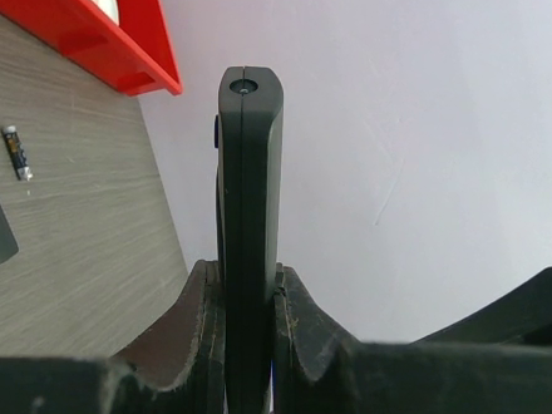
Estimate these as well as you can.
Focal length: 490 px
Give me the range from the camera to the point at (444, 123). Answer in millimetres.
Roughly 774 millimetres from the viewpoint.
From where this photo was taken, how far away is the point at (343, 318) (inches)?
It's roughly 31.3 inches from the lens.
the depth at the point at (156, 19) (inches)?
27.2 inches from the camera.
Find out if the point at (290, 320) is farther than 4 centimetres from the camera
yep
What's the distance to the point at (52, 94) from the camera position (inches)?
Estimated at 18.5 inches.
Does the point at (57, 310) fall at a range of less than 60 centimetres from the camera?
yep
